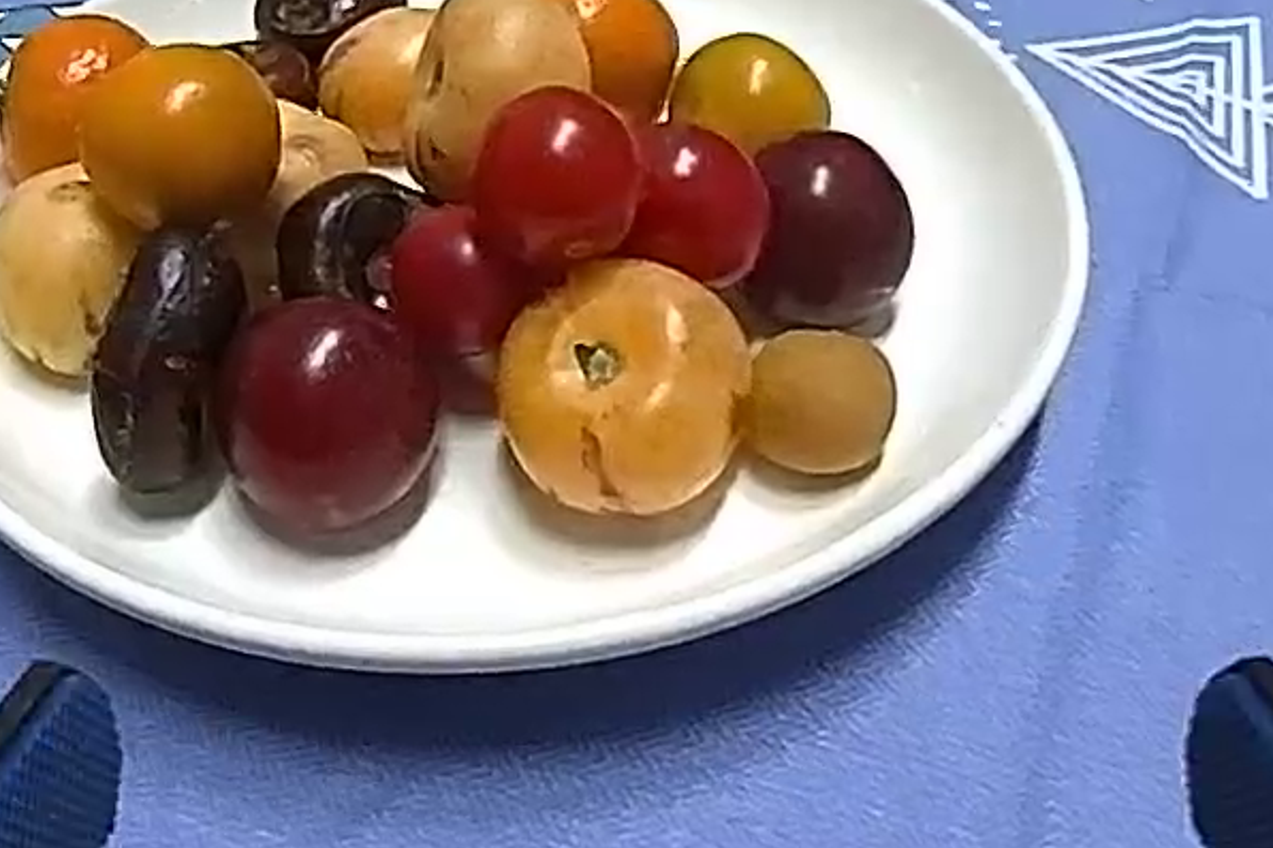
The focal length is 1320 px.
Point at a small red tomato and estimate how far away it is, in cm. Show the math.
Position in the image: (556, 182)
Opposite edges: (533, 272), (579, 90)
Size in pixels = sqrt((579 - 533)^2 + (272 - 90)^2) = 188 px
Real size ≈ 3.2 cm
Distance from the camera = focal length * real size / size in pixels = 1320 * 3.2 / 188 = 22.5 cm
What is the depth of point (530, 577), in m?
0.23
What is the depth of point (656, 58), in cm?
28.5
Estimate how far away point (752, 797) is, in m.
0.20
